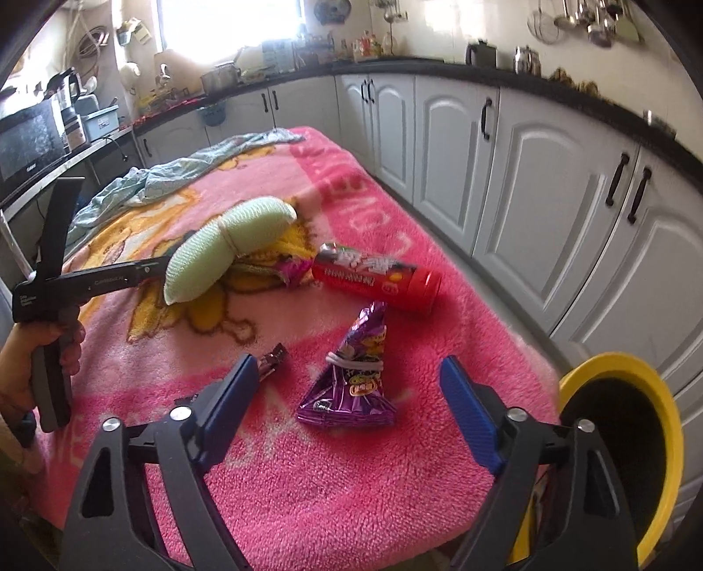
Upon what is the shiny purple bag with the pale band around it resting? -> The purple bag is resting on a pink cloth.
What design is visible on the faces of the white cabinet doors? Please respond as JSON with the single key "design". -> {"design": "panelled"}
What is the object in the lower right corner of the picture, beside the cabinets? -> It is a round bin with a yellow rim and a dark interior.
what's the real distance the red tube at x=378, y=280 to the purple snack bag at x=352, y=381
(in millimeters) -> Around 68 millimetres.
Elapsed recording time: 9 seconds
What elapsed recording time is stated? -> 9 seconds
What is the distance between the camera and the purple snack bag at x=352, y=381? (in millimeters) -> Around 139 millimetres.
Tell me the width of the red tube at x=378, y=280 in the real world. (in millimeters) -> Around 31 millimetres.
